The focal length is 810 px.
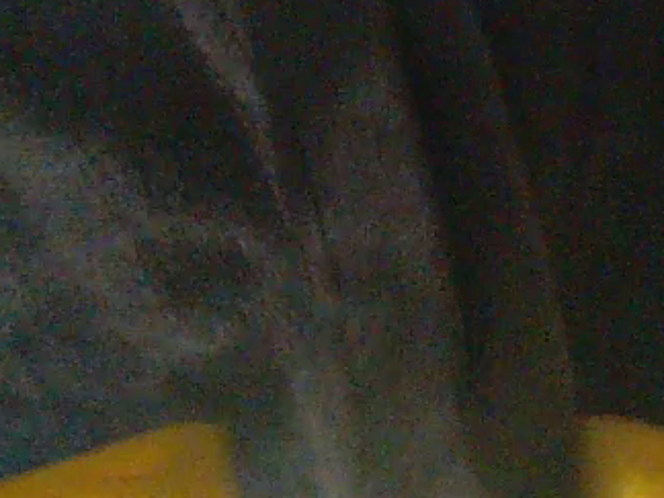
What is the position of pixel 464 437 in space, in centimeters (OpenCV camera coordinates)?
(1.7, 2.4, 10.6)

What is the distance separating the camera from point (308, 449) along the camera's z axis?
0.113 metres

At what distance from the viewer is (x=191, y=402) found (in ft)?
0.382

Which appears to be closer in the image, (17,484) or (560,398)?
(17,484)

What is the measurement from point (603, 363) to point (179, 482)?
5.0cm

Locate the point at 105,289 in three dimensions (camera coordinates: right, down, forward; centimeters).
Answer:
(-3.1, 0.5, 11.3)

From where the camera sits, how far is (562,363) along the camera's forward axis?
0.097m

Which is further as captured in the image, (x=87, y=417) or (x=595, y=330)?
(x=87, y=417)

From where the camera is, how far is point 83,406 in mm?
122

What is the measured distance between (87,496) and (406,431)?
45 millimetres

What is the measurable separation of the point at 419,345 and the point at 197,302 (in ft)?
0.099

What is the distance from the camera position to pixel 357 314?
0.338ft

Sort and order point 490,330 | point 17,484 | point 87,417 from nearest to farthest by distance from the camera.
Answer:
point 17,484 < point 490,330 < point 87,417

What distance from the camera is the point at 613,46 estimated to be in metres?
0.082

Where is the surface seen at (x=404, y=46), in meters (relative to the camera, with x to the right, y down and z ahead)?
(0.008, -0.023, 0.090)

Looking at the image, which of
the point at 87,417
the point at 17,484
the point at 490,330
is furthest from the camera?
the point at 87,417

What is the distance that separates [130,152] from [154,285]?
0.018 m

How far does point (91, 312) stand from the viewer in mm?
115

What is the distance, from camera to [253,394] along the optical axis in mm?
113

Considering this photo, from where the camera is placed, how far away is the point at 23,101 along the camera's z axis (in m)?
0.106

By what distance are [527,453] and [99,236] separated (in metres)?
0.063

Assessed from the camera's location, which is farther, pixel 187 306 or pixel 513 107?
pixel 187 306
